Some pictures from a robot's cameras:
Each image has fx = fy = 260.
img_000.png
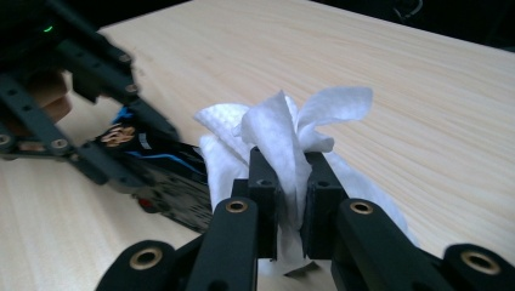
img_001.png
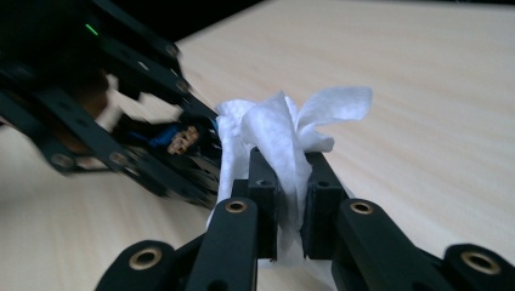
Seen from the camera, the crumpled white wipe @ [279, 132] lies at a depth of 91 millimetres.
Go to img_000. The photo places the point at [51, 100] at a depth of 184 millimetres.
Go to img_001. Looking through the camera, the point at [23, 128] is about 114 millimetres away.
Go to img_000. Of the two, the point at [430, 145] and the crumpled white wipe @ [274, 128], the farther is the point at [430, 145].
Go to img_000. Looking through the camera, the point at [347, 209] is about 67 millimetres away.
